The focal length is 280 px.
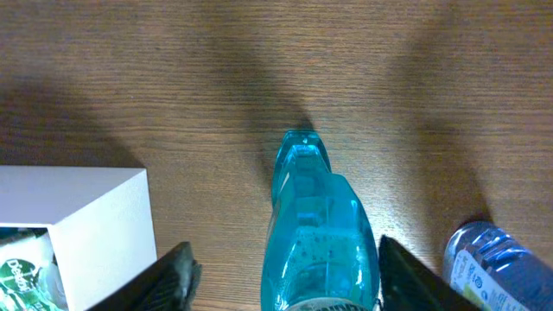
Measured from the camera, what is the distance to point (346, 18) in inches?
7.36

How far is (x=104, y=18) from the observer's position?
7.61 inches

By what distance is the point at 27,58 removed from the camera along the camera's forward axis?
0.662 ft

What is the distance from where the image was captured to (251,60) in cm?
19.6

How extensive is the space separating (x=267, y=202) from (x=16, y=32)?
0.218 meters

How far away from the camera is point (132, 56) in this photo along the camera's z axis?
0.199 m

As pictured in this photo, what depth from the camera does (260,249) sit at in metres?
0.233

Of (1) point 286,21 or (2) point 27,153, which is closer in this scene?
(1) point 286,21

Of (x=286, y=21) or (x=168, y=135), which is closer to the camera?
(x=286, y=21)

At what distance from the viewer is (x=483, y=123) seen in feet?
0.656

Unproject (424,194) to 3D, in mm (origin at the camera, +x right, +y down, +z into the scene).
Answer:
(116, 31, 215)

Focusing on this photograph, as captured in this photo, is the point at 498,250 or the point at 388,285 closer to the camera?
the point at 388,285

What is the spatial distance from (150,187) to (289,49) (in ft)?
0.491

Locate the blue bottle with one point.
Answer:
[319,233]

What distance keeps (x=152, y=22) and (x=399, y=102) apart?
0.182 meters

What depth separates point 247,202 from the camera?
0.223 meters

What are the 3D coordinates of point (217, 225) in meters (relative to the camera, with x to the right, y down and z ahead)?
(-0.046, 0.058, 0.229)
